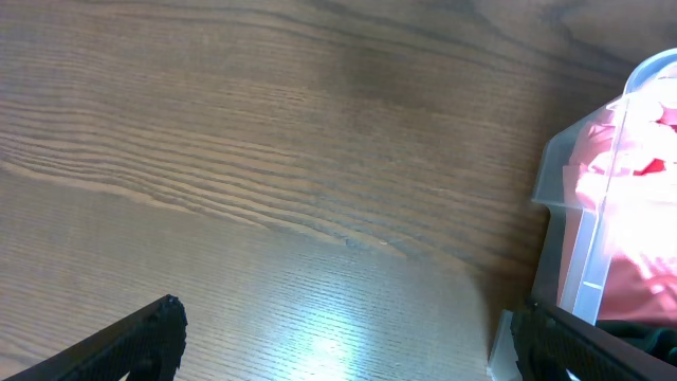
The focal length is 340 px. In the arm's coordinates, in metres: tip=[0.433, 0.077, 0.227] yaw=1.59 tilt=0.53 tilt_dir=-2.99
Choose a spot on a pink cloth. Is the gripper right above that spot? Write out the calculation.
Pink cloth: pixel (640, 210)
Going straight down, the gripper lands at: (358, 242)
Gap right in the picture ≈ 0.180 m
Gap up in the picture ≈ 0.032 m
Picture right, in the arm's axes = (cos(yaw), sin(yaw)) = (cos(1.59), sin(1.59)) = (-0.019, 1.000)
Picture up, in the arm's axes = (-sin(yaw), cos(yaw)) = (-1.000, -0.019)
Move = gap right × picture right + gap up × picture up = 0.180 × (-0.019, 1.000) + 0.032 × (-1.000, -0.019) = (-0.035, 0.179) m
Goal = tip + move = (0.433, 0.077) + (-0.035, 0.179) = (0.398, 0.256) m
Distance to move = √((-0.035)² + 0.179²) = 0.182 m
Lined up (within 0.02 m)? 0.182 ≥ 0.02, so no
